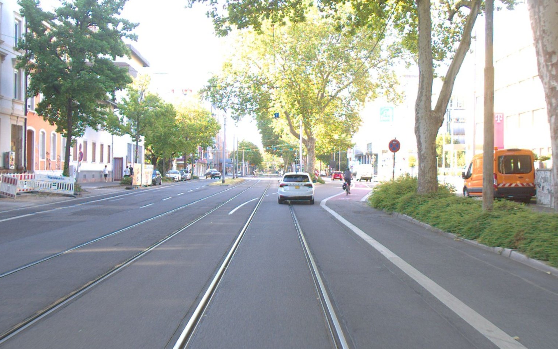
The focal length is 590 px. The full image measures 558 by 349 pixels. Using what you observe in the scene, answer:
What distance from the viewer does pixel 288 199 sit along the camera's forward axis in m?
30.2

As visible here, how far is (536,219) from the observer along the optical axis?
36.8ft

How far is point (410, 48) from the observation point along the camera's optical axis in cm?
3034

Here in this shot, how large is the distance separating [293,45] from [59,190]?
31.7 metres

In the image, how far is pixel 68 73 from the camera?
3397 cm

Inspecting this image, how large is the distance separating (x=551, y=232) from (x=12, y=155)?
115ft

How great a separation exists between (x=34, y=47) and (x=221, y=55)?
120 ft

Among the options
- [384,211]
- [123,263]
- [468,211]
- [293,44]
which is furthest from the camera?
[293,44]

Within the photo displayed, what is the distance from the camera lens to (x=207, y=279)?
8.25 m

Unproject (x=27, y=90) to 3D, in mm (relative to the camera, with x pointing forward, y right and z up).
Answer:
(40824, -17294, 5499)

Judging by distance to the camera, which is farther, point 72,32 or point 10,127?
point 10,127

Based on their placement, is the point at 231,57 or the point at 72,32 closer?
the point at 72,32

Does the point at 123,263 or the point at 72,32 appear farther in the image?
the point at 72,32

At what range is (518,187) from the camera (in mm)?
26496

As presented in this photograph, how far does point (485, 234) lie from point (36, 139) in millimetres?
37201

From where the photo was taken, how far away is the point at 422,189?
2087cm

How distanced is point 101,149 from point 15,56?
835 inches

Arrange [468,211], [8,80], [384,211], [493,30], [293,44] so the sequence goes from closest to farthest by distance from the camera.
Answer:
1. [493,30]
2. [468,211]
3. [384,211]
4. [8,80]
5. [293,44]

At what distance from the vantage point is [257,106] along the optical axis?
72.3m

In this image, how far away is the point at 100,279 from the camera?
8.33 m

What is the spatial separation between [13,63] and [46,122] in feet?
22.3

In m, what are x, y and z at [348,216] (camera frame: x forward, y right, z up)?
(19.98, 2.35, -1.35)

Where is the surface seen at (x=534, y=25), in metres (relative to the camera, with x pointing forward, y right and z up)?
(11.37, 4.97, 2.76)
